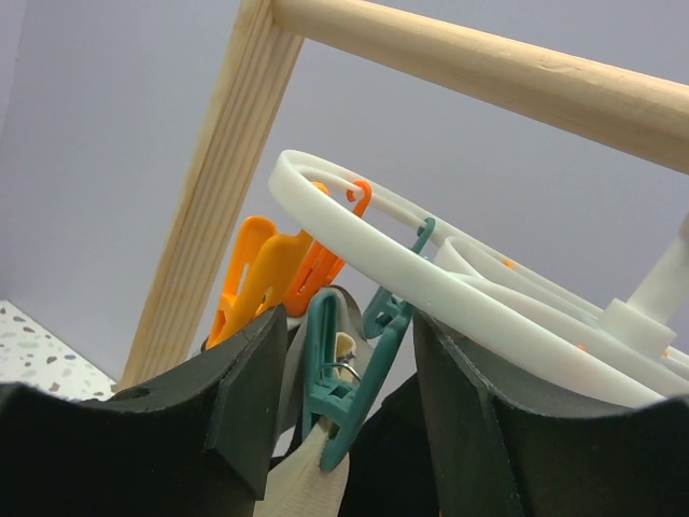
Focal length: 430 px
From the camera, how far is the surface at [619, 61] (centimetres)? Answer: 38.9 centimetres
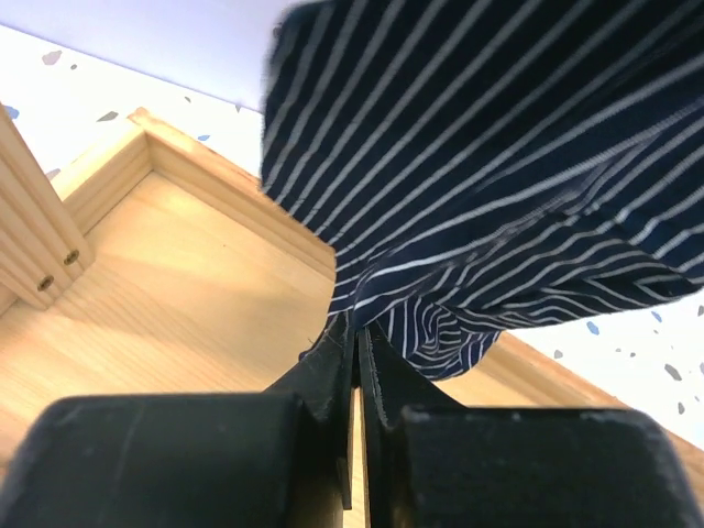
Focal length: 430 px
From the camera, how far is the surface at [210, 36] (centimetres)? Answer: 33.2 centimetres
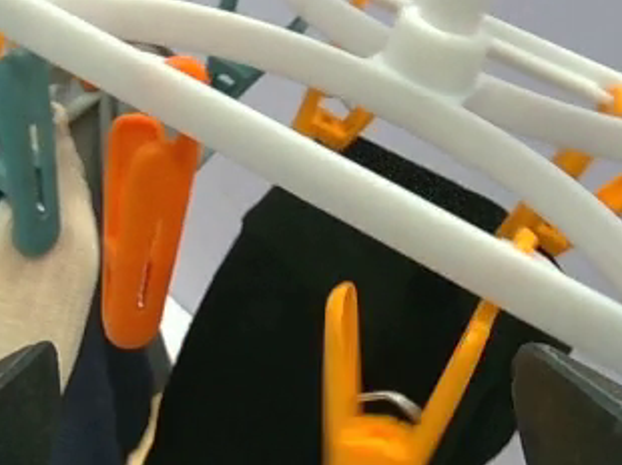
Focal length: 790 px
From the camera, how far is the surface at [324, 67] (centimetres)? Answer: 18.5 centimetres
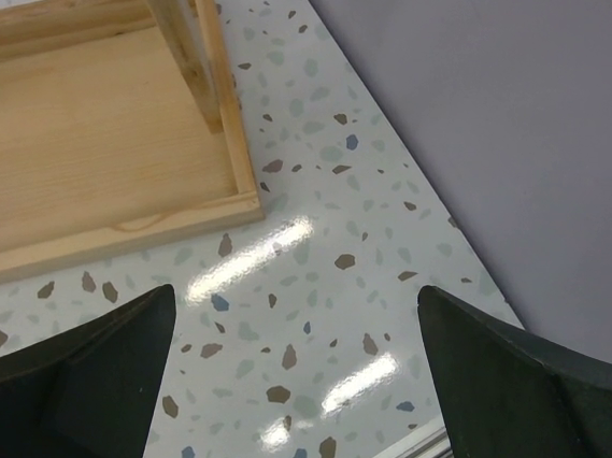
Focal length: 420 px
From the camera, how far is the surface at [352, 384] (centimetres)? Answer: 38.0 centimetres
